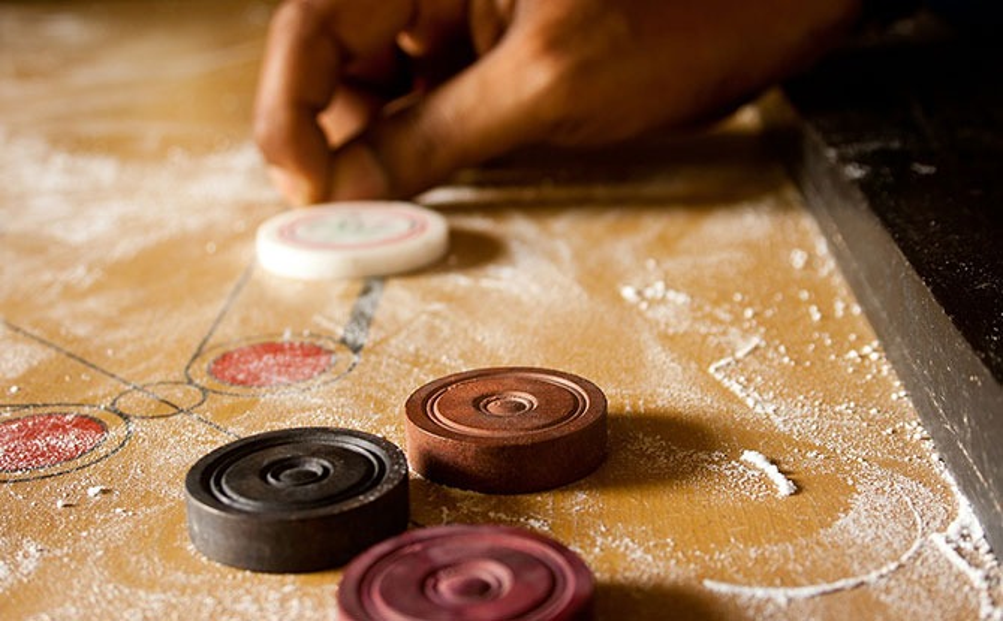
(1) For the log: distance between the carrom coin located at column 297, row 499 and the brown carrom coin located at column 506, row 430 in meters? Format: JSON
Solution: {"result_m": 0.037}
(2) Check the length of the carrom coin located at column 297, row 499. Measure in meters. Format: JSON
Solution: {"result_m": 0.031}
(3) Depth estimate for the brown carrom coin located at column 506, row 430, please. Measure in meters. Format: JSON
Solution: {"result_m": 0.284}
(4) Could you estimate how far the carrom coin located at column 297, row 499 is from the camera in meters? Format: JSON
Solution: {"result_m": 0.264}
